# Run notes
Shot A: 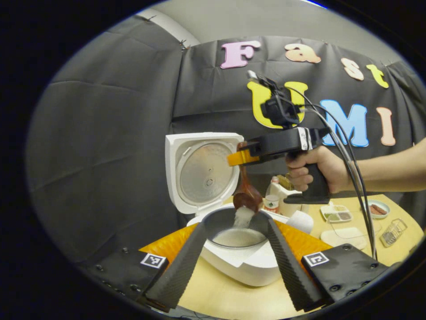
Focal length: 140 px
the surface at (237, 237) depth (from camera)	44 cm.
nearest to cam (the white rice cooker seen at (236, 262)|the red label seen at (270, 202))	The white rice cooker.
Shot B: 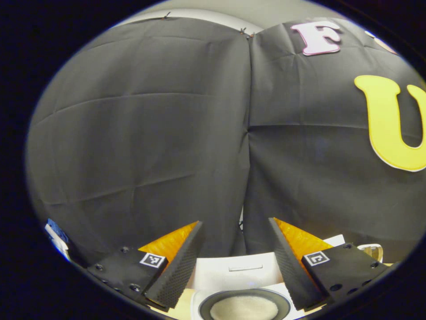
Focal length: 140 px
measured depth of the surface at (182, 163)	58 cm.
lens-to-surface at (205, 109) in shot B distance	58 cm.
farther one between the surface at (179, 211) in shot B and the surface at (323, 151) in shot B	The surface at (179, 211) in shot B.
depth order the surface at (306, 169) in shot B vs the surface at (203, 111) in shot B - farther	The surface at (203, 111) in shot B.
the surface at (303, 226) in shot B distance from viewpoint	45 cm.
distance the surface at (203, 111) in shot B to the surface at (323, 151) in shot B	51 cm.
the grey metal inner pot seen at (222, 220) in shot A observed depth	46 cm.
